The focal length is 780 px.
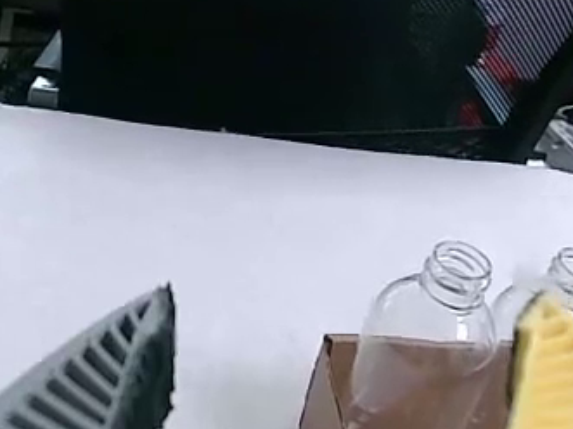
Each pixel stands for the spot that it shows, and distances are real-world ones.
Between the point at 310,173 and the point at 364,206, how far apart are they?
1.56 inches

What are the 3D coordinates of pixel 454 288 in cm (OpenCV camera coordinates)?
(5.0, 2.2, 24.3)

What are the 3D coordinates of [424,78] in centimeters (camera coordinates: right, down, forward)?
(11.6, -11.4, 65.4)

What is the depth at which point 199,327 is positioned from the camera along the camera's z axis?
35.5cm

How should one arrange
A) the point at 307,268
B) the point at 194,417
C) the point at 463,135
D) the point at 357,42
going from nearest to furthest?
the point at 194,417, the point at 307,268, the point at 357,42, the point at 463,135

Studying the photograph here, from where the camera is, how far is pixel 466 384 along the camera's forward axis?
264 mm

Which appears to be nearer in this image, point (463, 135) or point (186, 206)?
point (186, 206)

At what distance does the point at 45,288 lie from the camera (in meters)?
0.354

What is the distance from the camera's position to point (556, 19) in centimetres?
61.9

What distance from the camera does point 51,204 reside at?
1.324 feet

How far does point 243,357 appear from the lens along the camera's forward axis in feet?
1.135

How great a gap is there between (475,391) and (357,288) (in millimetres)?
132

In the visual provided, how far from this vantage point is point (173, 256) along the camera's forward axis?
0.390 meters

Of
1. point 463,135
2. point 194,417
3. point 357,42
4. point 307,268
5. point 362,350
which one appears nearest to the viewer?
point 362,350

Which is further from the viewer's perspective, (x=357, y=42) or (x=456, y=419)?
(x=357, y=42)

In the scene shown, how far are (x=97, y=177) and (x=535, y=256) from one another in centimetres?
24.8

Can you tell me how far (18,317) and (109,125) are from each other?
0.555ft

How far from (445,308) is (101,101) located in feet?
1.684

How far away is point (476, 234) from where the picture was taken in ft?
1.498

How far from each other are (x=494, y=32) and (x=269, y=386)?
0.398m

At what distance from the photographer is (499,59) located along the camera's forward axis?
0.652 m

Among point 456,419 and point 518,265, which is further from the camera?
point 518,265

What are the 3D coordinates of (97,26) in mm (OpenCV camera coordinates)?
(-157, -156, 631)
